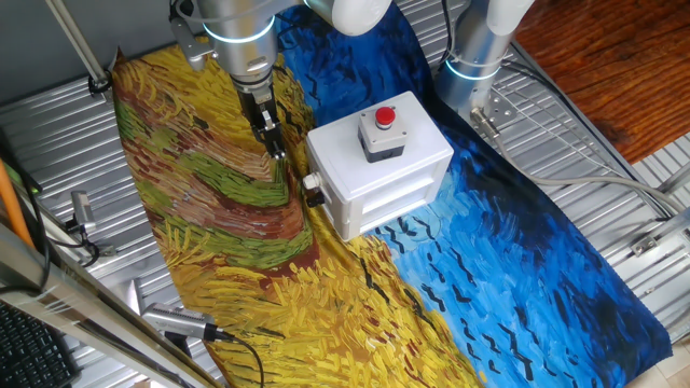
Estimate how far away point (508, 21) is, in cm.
93.6
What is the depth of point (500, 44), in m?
0.998
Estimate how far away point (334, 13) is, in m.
0.623
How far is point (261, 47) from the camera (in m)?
0.705
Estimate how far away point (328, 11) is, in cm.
62.9
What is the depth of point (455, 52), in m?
1.050
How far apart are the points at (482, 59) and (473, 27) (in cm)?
8.0
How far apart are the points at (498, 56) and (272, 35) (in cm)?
53.0
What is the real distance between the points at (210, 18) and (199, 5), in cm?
2.0
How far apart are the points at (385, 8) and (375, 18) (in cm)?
1.9
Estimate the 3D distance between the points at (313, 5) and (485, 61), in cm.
51.0
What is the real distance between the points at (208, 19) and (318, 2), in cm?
14.8
